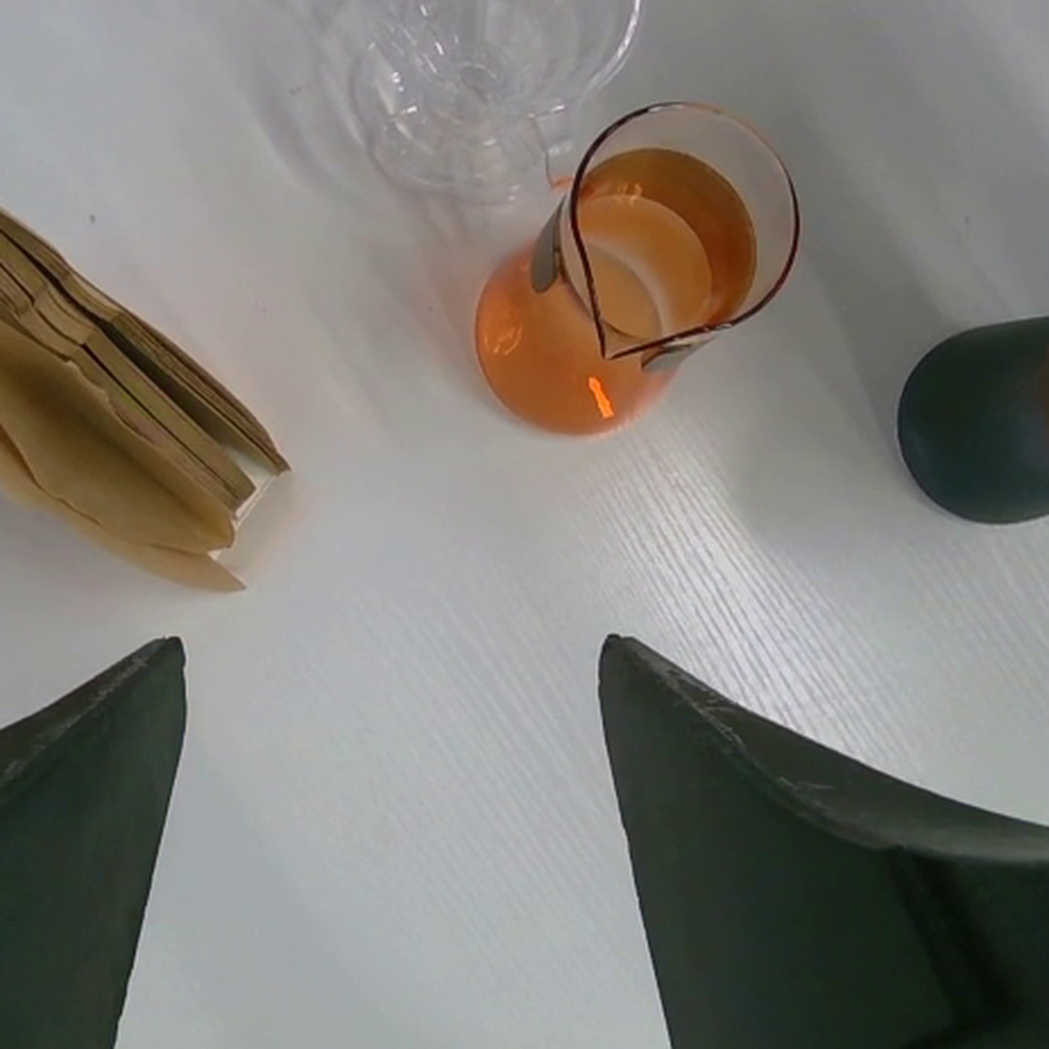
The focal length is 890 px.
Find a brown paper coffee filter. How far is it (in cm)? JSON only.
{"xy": [89, 463], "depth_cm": 29.6}
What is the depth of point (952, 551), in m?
0.403
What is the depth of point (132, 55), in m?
0.383
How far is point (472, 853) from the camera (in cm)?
37.7
